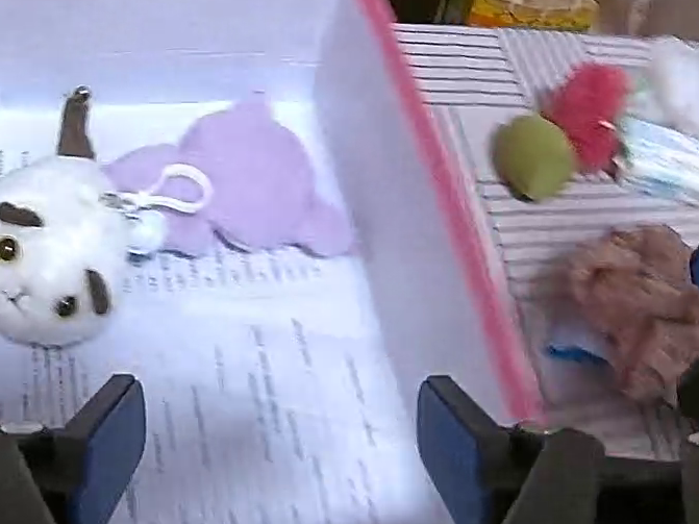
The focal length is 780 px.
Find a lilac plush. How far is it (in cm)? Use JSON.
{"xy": [267, 204], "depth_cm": 36.4}
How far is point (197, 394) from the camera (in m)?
0.332
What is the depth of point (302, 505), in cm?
30.8
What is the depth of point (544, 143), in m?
0.410
